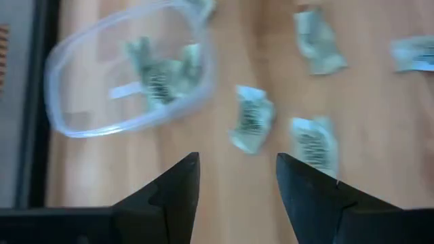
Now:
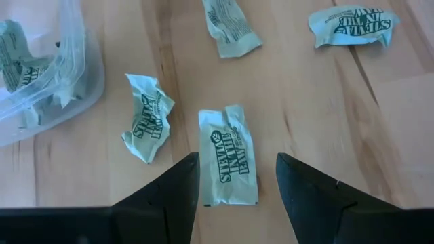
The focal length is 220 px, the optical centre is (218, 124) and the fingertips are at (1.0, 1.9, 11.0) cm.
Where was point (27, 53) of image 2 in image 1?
[151, 59]
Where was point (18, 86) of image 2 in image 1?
[148, 85]
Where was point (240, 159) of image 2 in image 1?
[325, 158]
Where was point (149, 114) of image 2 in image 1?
[249, 116]
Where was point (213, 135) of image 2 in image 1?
[303, 138]
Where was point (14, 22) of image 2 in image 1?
[147, 38]
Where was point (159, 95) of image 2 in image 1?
[261, 102]
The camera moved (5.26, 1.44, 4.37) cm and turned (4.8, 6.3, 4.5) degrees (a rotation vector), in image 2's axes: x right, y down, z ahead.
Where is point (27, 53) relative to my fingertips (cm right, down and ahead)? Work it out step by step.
In image 1: (151, 59)
Lens distortion: small
With the camera's turn undone = (151, 59) rotated by (-4.8, -6.3, -4.5) degrees = (121, 83)
Shift in x = 121 - 27 = 94 px
Pixels from centre = 121 - 218 = -97 px
Depth = (focal length * move right - pixels from centre * move ahead) / shift = (220 * 5.26 - (-97) * 4.37) / 94 = (1157.2 - (-423.89)) / 94 = 1581.09 / 94 = 16.8 cm
Right of the camera ≈ -14.8 cm
Down from the camera ≈ -5.4 cm
Offset = (right, down, depth) - fingertips = (-14.8, -5.4, 16.8) - (1.0, 1.9, 11.0) = (-15.8, -7.3, 5.8) cm
Between the fingers? no
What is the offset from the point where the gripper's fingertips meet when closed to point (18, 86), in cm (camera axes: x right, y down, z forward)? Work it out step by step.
In image 1: (148, 85)
Lens distortion: small
With the camera's turn undone = (148, 85) rotated by (-4.8, -6.3, -4.5) degrees = (119, 109)
Shift in x = 119 - 18 = 101 px
Pixels from centre = 119 - 218 = -99 px
Depth = (focal length * move right - pixels from centre * move ahead) / shift = (220 * 5.26 - (-99) * 4.37) / 101 = (1157.2 - (-432.63)) / 101 = 1589.83 / 101 = 15.7 cm
Right of the camera ≈ -14.5 cm
Down from the camera ≈ -2.7 cm
Offset = (right, down, depth) - fingertips = (-14.5, -2.7, 15.7) - (1.0, 1.9, 11.0) = (-15.5, -4.6, 4.7) cm
Between the fingers? no
